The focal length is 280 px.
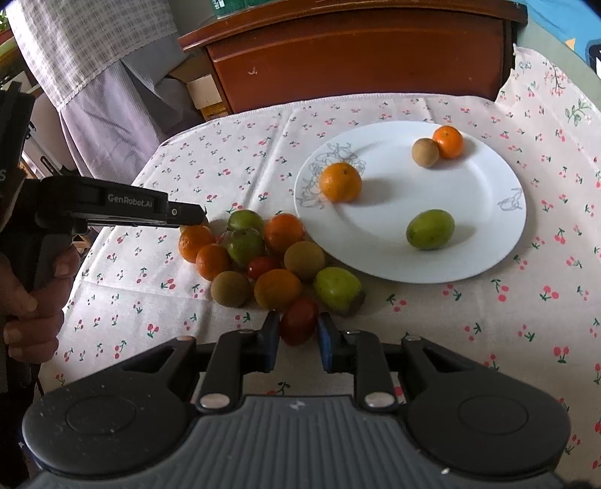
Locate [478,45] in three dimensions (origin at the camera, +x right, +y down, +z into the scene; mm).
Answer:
(242, -276, 235)

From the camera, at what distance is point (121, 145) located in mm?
534

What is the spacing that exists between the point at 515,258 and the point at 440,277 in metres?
0.074

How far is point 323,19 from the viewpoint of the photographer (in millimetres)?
268

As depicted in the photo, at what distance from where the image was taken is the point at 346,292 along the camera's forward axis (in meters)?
0.165

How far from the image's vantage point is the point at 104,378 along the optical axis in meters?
0.055

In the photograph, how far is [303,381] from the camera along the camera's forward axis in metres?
0.156

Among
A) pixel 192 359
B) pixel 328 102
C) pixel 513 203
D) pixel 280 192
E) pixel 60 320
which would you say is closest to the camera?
pixel 192 359

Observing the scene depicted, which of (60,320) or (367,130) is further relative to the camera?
(367,130)

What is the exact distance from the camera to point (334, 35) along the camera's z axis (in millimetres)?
286

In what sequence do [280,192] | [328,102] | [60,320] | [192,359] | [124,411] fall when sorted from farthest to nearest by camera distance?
[328,102] → [280,192] → [60,320] → [192,359] → [124,411]

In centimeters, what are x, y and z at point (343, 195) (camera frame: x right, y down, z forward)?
(3.8, -4.6, 21.9)

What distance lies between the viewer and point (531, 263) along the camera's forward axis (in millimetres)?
155

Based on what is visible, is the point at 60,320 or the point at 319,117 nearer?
the point at 60,320

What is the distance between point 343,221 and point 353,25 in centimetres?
27.6

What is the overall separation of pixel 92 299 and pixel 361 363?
302 mm

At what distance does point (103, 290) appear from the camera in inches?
9.92

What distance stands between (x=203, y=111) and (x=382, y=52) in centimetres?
42.9

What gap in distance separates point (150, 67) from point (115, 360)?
1.930 feet

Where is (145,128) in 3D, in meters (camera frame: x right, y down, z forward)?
(-0.336, -0.275, 0.514)

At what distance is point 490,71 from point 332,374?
42.3cm

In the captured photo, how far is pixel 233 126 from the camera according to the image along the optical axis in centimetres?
39.8

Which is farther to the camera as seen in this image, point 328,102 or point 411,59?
point 328,102
